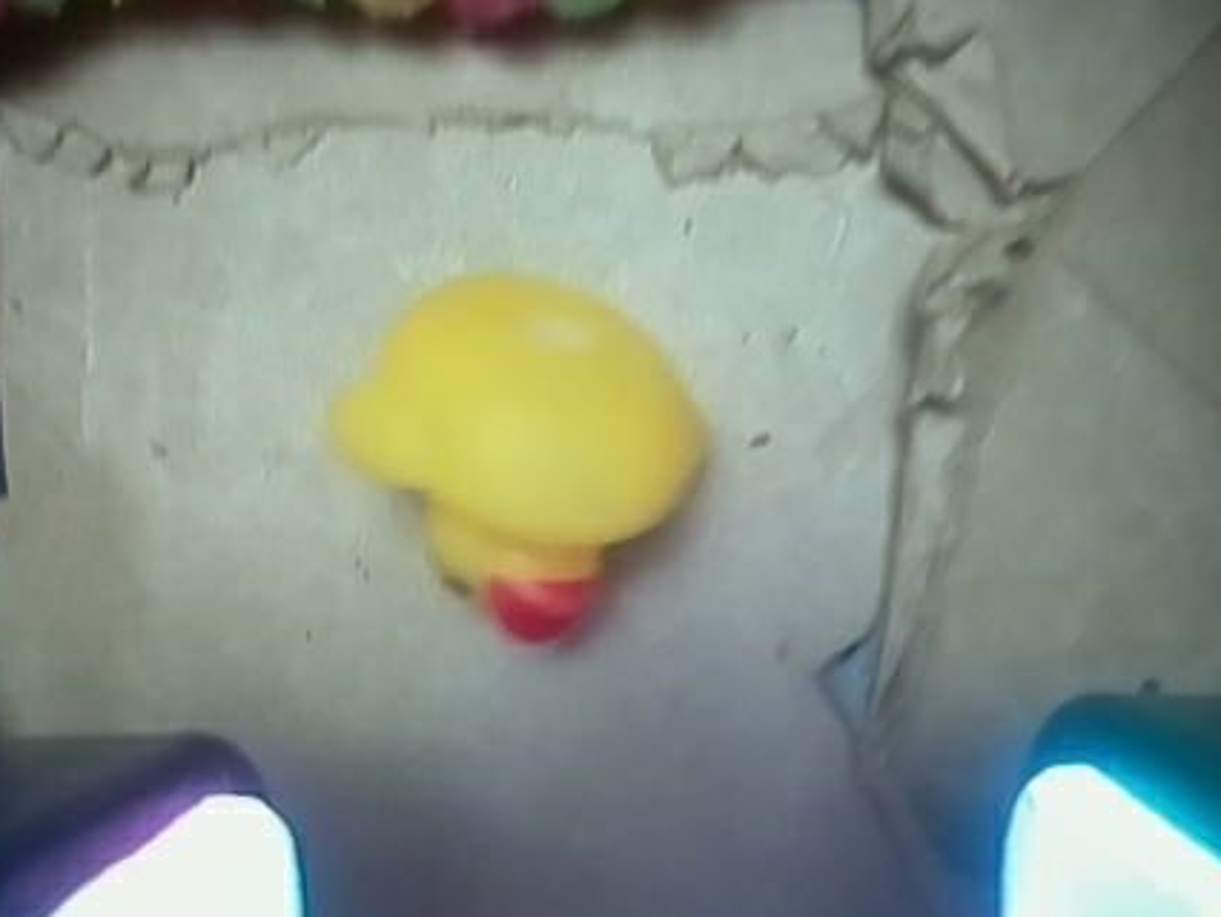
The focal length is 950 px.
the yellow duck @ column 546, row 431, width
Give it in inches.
Something like 1.2 in.

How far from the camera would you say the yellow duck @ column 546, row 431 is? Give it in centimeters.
Somewhere near 8.8 cm.

